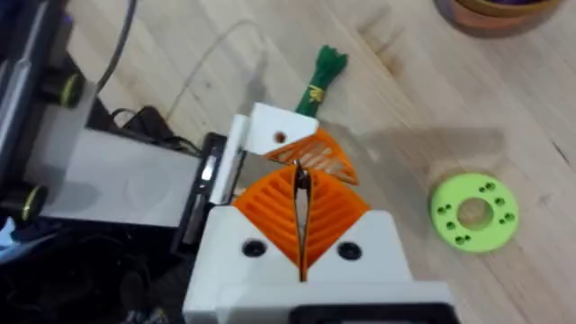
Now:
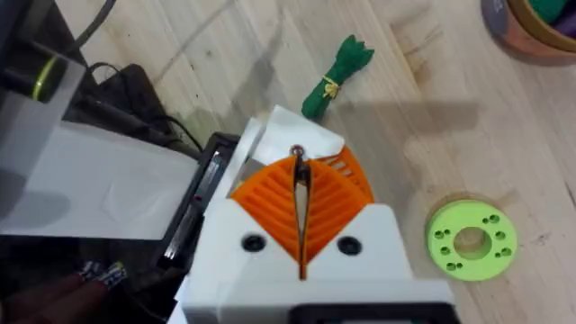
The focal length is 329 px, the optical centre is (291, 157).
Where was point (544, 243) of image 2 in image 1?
[546, 203]
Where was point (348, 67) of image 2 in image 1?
[327, 72]
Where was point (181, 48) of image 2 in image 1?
[184, 85]
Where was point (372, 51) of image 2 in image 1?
[345, 55]
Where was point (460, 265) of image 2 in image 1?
[468, 237]
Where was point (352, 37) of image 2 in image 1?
[325, 46]
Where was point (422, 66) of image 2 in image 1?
[393, 60]
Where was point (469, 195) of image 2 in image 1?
[463, 169]
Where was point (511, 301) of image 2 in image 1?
[528, 267]
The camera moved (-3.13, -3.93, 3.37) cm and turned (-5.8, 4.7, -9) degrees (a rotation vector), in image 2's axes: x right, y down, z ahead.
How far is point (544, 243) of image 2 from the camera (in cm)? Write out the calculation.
In image 1: (546, 203)
Lens distortion: small
Corrected for the turn = (546, 203) rotated by (5.8, -4.7, 9) degrees = (495, 202)
Shift in x = 495 − 544 = -49 px
Pixels from centre = 495 − 291 = 204 px
Depth = (focal length × move right − pixels from centre × move ahead) / shift = (329 × (-3.13) − 204 × 3.37) / (-49) = (-1029.77 − 687.48) / (-49) = -1717.25 / (-49) = 35.0 cm
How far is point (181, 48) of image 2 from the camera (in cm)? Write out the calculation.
In image 1: (184, 85)
Lens distortion: small
Corrected for the turn = (184, 85) rotated by (5.8, -4.7, 9) degrees = (166, 27)
Shift in y = 27 − 48 = -21 px
Pixels from centre = 27 − 157 = -130 px
Depth = (focal length × move down − pixels from centre × move ahead) / shift = (329 × (-3.93) − (-130) × 3.37) / (-21) = (-1292.97 − (-438.1)) / (-21) = -854.87 / (-21) = 40.7 cm
